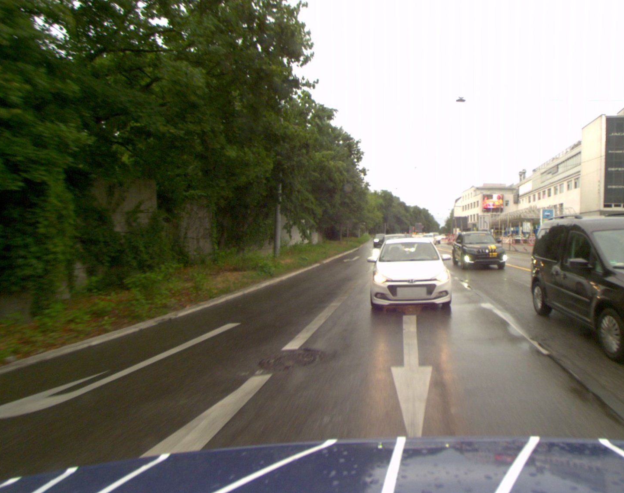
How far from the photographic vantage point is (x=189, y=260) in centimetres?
1746

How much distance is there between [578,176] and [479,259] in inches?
2367

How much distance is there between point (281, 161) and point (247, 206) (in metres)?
2.87

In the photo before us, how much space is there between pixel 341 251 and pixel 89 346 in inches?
1046

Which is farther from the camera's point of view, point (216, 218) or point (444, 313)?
point (216, 218)

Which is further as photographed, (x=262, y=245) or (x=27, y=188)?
(x=262, y=245)

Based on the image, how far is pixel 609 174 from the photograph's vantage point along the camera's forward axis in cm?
4815

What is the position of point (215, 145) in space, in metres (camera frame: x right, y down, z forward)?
(-2.45, -2.77, 11.72)

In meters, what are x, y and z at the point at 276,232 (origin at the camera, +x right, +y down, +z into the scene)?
(-1.79, -0.82, 24.76)

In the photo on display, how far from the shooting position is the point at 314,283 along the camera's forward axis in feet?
47.8

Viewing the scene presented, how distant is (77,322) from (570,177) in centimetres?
7573

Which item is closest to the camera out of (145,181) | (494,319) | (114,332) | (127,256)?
(494,319)

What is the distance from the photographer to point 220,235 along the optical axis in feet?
72.3

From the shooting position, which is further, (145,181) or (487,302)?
(145,181)

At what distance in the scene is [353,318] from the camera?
8137 mm

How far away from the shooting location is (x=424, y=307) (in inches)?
303

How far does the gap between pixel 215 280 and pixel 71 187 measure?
191 inches

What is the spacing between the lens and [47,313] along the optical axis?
27.3 feet

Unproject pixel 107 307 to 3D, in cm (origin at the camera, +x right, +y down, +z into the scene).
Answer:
(-442, 138, 1038)

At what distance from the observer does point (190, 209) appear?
690 inches

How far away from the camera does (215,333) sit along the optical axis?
814 cm

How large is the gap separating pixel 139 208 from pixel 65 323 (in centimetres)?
522

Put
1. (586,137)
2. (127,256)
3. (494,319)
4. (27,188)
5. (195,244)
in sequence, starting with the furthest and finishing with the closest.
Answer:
(586,137)
(195,244)
(127,256)
(27,188)
(494,319)
